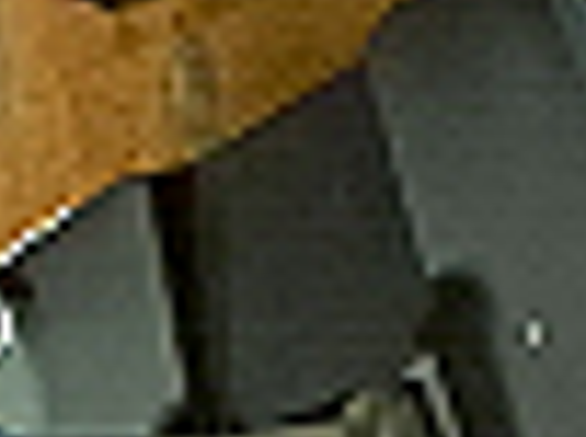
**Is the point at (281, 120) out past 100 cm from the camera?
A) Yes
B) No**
B

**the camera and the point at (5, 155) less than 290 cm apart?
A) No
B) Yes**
B

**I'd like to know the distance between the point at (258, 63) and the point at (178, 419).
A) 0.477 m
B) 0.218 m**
A

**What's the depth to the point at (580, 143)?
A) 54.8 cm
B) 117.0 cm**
A

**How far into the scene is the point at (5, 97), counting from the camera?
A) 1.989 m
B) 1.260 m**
B

